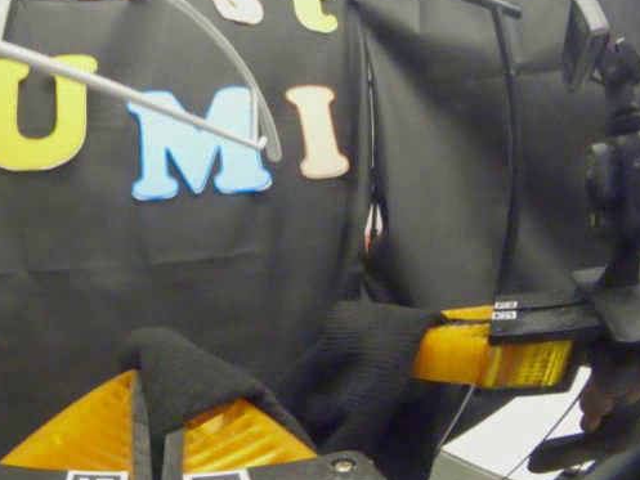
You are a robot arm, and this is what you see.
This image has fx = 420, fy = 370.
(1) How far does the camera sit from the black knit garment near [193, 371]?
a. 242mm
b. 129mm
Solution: b
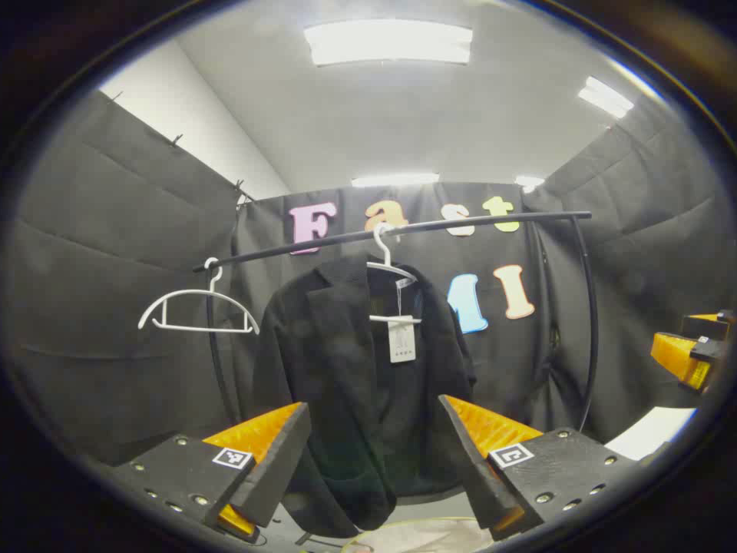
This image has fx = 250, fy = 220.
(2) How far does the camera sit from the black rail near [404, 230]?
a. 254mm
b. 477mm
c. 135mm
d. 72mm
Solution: b
